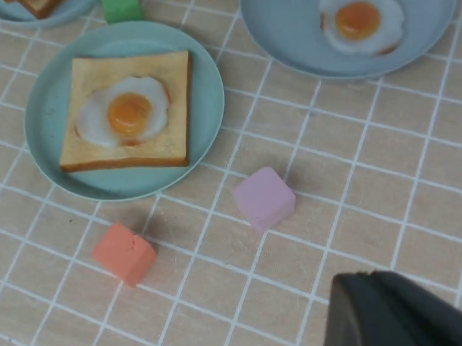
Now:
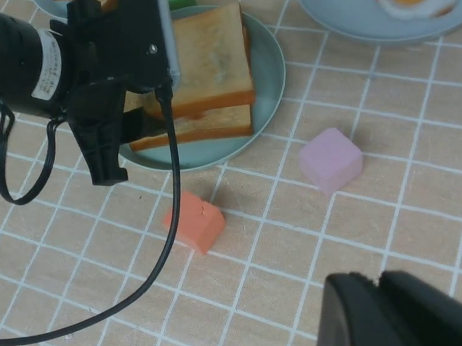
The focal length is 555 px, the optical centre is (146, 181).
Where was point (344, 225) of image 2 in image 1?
[273, 265]
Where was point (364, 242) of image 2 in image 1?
[292, 285]
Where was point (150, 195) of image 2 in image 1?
[81, 219]
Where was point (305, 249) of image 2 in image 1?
[234, 288]
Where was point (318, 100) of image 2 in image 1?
[256, 133]
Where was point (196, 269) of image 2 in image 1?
[123, 303]
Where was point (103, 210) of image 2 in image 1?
[31, 232]
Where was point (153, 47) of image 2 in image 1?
moved
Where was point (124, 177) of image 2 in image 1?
moved
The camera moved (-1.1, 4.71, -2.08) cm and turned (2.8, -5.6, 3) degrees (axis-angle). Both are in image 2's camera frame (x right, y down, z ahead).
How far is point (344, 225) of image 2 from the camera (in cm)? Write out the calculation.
Match in image 1: (273, 265)
Lens distortion: small
With the camera's turn undone = (273, 265) rotated by (-2.8, 5.6, -3) degrees = (338, 287)
Parallax in y = 287 − 225 = 62 px
Pixels from centre = 287 − 181 = 106 px
Depth = (focal length × move down − pixels from centre × move ahead) ÷ parallax = (555 × 4.71 − 106 × (-2.08)) ÷ 62 = (2614.05 − (-220.48)) ÷ 62 = 2834.53 ÷ 62 = 45.7 cm
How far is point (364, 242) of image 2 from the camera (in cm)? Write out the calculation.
Match in image 1: (292, 285)
Lens distortion: small
With the camera's turn undone = (292, 285) rotated by (-2.8, 5.6, -3) degrees = (360, 308)
Parallax in y = 308 − 242 = 66 px
Pixels from centre = 308 − 181 = 127 px
Depth = (focal length × move down − pixels from centre × move ahead) ÷ parallax = (555 × 4.71 − 127 × (-2.08)) ÷ 66 = (2614.05 − (-264.16)) ÷ 66 = 2878.21 ÷ 66 = 43.6 cm
